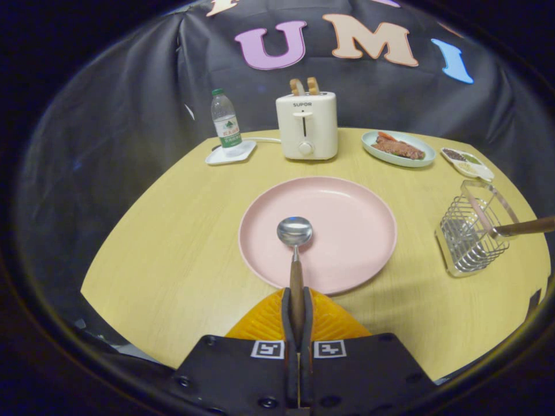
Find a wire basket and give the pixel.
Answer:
(522, 226)

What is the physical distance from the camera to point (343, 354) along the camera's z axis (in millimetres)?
50

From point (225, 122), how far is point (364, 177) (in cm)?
37.9

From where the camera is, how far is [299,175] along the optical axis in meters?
0.398

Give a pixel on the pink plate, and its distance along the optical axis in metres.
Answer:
[352, 231], 0.249 metres

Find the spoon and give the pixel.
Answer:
[295, 254]

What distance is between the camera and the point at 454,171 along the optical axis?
0.326 metres

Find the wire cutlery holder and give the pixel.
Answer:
(465, 237)

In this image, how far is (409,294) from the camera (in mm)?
161

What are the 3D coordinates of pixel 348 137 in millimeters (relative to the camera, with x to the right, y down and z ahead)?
(220, -261, 536)

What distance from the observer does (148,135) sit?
0.610m

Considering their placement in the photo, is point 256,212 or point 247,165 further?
point 247,165

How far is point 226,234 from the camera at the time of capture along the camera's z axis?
11.48 inches

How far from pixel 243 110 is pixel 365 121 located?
0.513 meters

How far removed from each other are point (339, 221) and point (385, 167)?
0.755ft

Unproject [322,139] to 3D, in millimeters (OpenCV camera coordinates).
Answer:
(93, -170, 374)

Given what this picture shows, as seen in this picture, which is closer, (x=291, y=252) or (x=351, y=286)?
(x=351, y=286)

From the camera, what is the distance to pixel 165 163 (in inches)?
29.49

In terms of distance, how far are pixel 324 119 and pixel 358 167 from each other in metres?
0.145

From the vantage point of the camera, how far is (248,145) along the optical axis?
1.840ft

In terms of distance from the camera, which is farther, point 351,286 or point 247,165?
point 247,165
